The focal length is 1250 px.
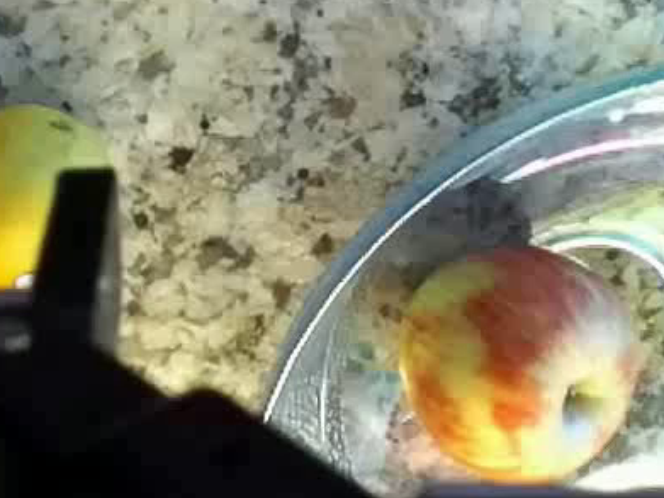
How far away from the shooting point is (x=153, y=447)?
0.307 ft

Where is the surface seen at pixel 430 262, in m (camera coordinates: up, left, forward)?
(-0.004, -0.036, 0.475)

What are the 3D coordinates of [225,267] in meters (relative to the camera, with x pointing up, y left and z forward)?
(-0.007, 0.042, 0.483)

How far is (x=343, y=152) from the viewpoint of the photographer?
47.2 cm

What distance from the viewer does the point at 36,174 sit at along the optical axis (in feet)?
1.305

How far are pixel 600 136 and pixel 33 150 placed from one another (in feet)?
0.711

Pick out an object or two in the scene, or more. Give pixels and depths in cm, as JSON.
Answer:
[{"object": "red-and-yellow apple", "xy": [518, 364], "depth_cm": 42.0}]

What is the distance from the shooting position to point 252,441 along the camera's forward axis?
0.096 metres

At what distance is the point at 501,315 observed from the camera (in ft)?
1.401

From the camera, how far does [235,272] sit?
0.485 meters

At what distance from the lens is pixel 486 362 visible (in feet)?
1.387

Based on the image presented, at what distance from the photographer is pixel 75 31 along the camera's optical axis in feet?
1.414

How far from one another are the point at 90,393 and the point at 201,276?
1.241 ft
